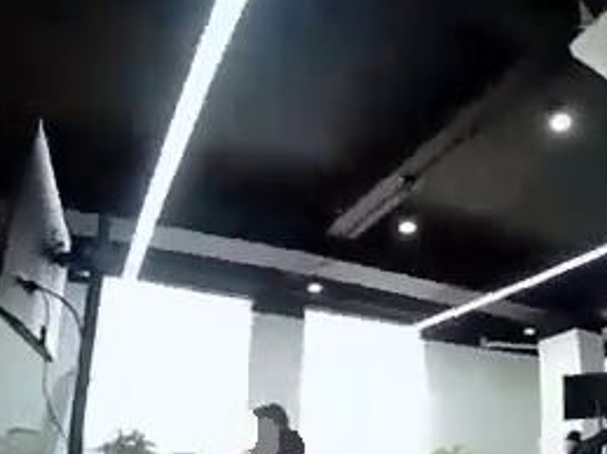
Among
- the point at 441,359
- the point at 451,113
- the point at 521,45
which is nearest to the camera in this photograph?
the point at 521,45

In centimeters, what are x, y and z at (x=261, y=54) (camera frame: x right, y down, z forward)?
(-20.1, -95.0, 260.7)

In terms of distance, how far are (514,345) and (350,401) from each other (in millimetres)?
2665

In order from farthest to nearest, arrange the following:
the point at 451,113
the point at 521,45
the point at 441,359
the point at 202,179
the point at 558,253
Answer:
the point at 441,359 > the point at 558,253 > the point at 202,179 > the point at 451,113 > the point at 521,45

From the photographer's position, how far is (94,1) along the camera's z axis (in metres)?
2.155

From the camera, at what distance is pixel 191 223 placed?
13.874ft

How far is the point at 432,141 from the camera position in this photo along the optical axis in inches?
124.40

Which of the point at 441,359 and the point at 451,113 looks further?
the point at 441,359

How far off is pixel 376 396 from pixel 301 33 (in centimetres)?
389.3

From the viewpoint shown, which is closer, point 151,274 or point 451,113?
point 451,113

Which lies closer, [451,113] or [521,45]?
[521,45]

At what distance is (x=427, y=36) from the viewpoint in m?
2.425

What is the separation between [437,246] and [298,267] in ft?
4.314

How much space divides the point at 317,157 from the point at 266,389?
2439 mm

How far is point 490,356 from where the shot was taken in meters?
5.920

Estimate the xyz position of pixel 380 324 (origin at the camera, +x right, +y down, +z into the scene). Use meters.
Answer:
(0.894, 1.076, 5.525)

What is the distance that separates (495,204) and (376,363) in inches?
93.17

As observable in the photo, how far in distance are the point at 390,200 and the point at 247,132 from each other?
4.019 ft

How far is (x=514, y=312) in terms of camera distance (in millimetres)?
5421

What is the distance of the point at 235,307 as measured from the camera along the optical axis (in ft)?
16.029

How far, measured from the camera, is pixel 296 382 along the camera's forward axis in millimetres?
4796

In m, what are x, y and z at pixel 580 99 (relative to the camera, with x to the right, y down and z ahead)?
(1.711, -0.836, 2.645)

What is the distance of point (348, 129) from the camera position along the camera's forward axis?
10.318ft
